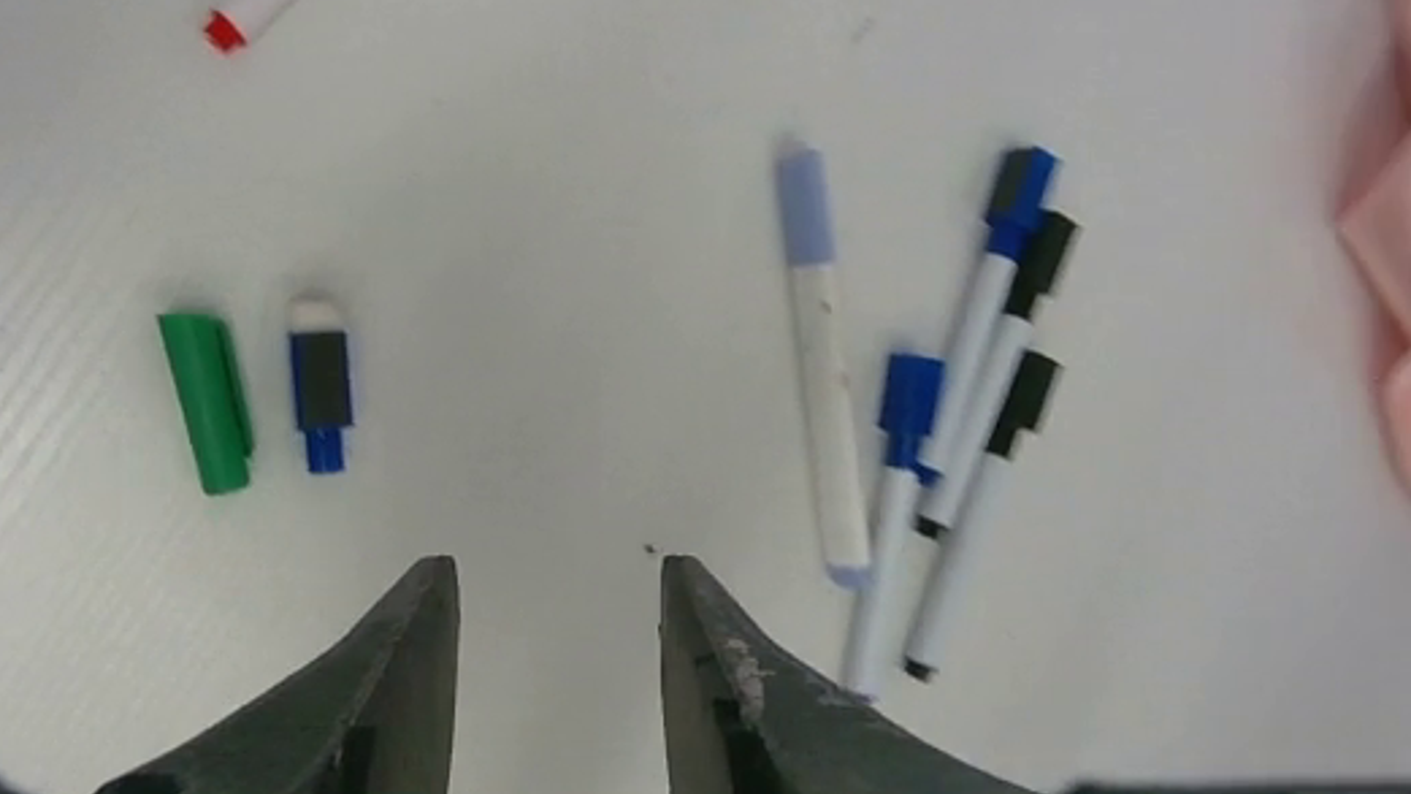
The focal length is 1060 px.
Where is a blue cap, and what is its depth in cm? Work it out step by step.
Pixel: (914, 378)
Edges: (898, 466), (918, 356)
Span in pixels = sqrt((918 - 898)**2 + (466 - 356)**2) = 112 px
Real span ~ 3.2 cm
Depth = focal length * real span / span in pixels = 1060 * 3.2 / 112 = 30.3 cm
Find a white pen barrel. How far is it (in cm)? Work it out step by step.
Pixel: (840, 505)
Edges: (812, 268), (850, 585)
Span in pixels = sqrt((850 - 812)**2 + (585 - 268)**2) = 319 px
Real span ~ 9.1 cm
Depth = focal length * real span / span in pixels = 1060 * 9.1 / 319 = 30.2 cm
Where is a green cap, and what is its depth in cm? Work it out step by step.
Pixel: (196, 337)
Edges: (190, 313), (237, 488)
Span in pixels = sqrt((237 - 190)**2 + (488 - 313)**2) = 181 px
Real span ~ 4.0 cm
Depth = focal length * real span / span in pixels = 1060 * 4.0 / 181 = 23.4 cm
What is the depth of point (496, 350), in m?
0.265
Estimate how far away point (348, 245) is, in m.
0.249
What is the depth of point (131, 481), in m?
0.236
